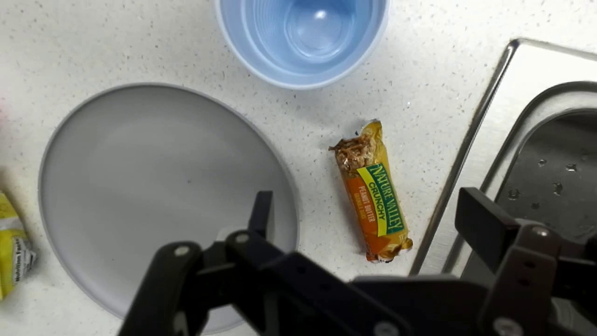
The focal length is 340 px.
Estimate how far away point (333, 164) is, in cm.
31.8
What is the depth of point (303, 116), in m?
0.309
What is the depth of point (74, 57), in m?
0.318
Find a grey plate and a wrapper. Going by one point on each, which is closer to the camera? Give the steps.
Grey plate: at (158, 164), depth ≈ 33.3 cm
Wrapper: at (361, 154), depth ≈ 28.8 cm
Comparison: 28.8 < 33.3
Answer: wrapper
